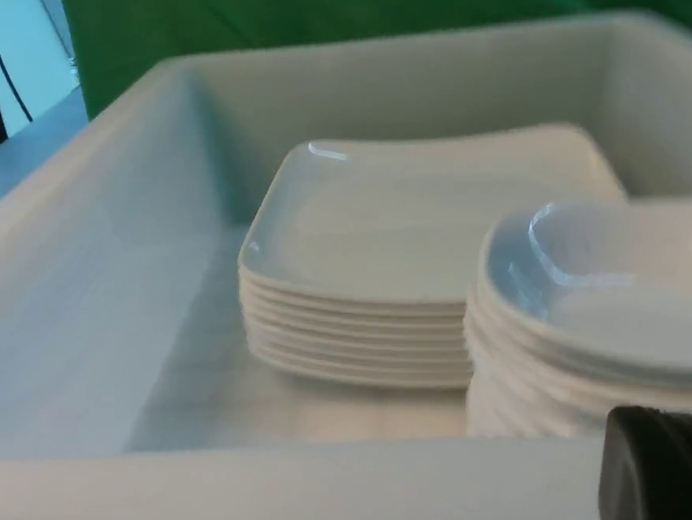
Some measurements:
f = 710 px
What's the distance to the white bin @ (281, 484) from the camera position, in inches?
6.3
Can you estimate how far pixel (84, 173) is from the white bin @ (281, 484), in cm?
26.6
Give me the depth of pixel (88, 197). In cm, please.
37.6
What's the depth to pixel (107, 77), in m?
0.630
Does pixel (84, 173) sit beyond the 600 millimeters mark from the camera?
No.
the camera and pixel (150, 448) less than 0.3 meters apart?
No.
